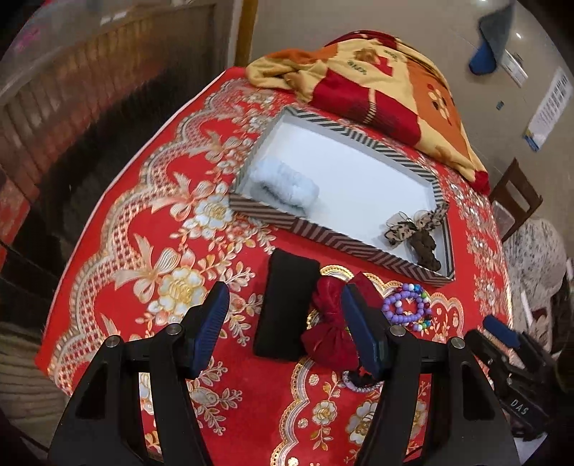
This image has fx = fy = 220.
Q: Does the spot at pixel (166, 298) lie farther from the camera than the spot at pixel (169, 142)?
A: no
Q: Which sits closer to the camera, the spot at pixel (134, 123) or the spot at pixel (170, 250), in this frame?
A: the spot at pixel (170, 250)
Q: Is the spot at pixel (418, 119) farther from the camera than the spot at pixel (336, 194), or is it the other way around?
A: the spot at pixel (418, 119)
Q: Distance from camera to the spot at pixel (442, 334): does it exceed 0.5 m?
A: no
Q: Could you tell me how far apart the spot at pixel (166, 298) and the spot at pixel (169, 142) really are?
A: approx. 0.242 m
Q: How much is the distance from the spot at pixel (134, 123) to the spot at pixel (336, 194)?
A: approx. 0.434 m
